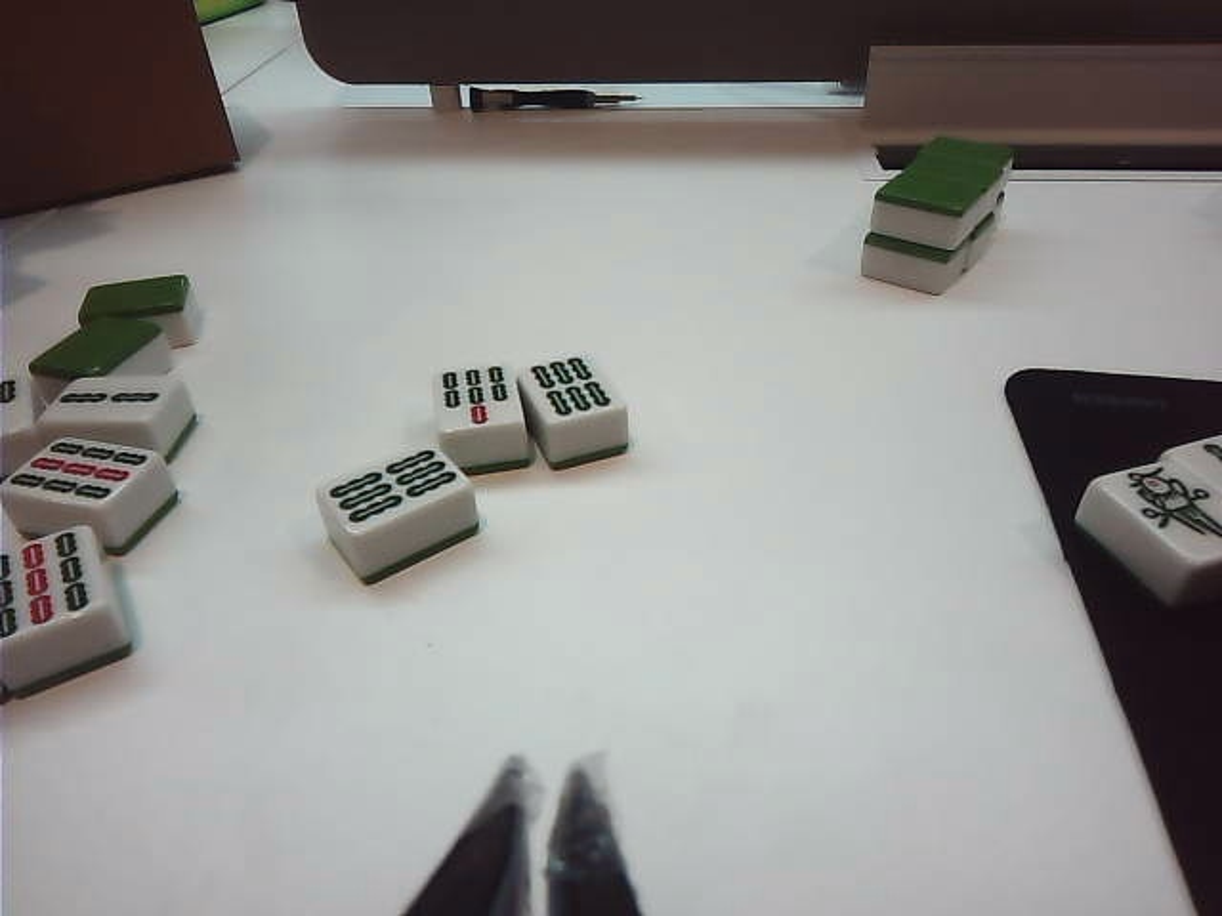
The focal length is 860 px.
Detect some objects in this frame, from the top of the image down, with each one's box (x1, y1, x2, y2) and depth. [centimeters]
- dark brown box: [0, 0, 239, 216], 54.8 cm
- black screwdriver: [470, 88, 638, 111], 73.0 cm

